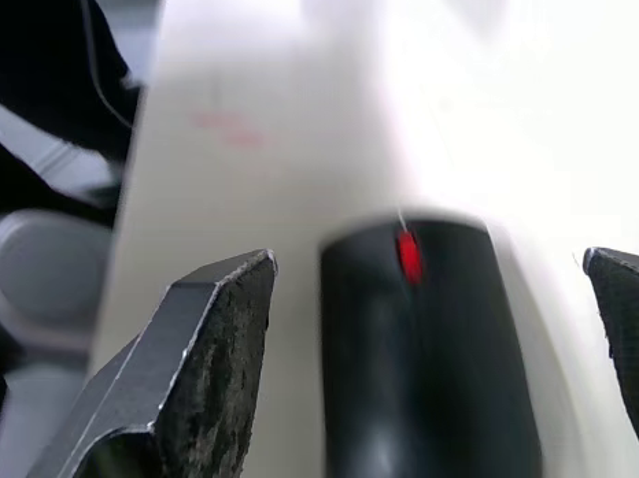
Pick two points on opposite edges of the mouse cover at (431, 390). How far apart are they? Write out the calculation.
Real span ≈ 5.8 cm
Opposite edges: (322, 393), (528, 389)
Span in pixels = √((528 − 322)² + (393 − 389)²) = 206 px
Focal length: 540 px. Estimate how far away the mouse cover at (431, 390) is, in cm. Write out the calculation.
Distance = focal length × real span ÷ span in pixels = 540 × 5.8 ÷ 206 = 15.2 cm
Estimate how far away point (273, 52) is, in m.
0.243
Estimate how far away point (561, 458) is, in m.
0.158
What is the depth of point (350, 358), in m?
0.153
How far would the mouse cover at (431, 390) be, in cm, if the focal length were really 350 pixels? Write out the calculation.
Distance = focal length × real span ÷ span in pixels = 350 × 5.8 ÷ 206 = 9.9 cm
